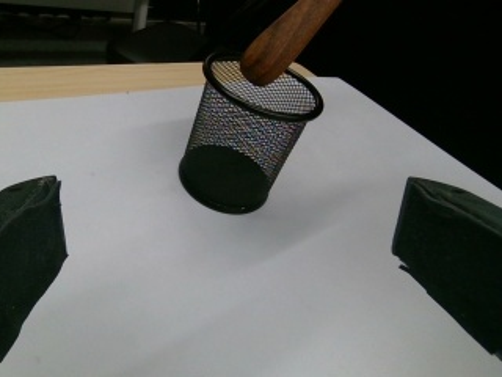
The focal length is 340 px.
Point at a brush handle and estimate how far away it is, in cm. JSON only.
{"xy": [272, 51], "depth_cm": 22.3}
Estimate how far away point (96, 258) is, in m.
0.218
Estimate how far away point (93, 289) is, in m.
0.203
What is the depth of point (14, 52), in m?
1.565
